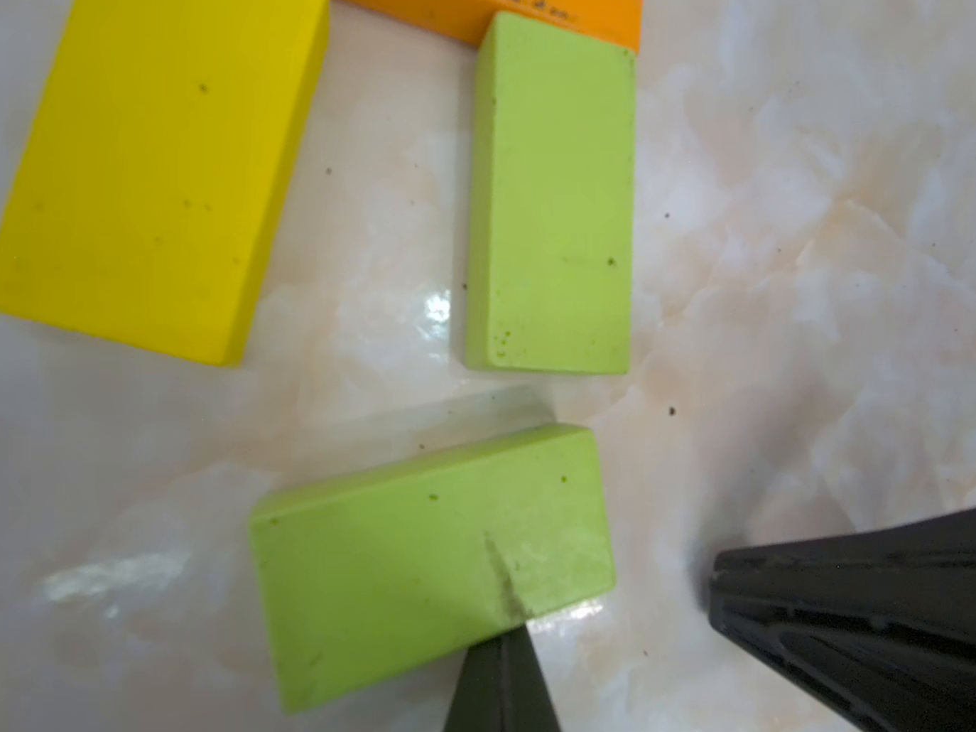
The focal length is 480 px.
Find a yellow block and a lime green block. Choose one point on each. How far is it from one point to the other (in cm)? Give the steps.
Yellow block: pixel (141, 216), depth ~ 6.6 cm
Lime green block: pixel (548, 257), depth ~ 8.7 cm
Offset across the image ~ 5.9 cm
Depth offset = 8.7 - 6.6 = 2.1 cm
Straight-line distance = sqrt(offset across the image**2 + depth offset**2) = sqrt(5.9**2 + 2.1**2) = 6.3 cm
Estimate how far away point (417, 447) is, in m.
0.094
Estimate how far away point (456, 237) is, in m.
0.096
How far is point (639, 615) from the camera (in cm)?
11.0
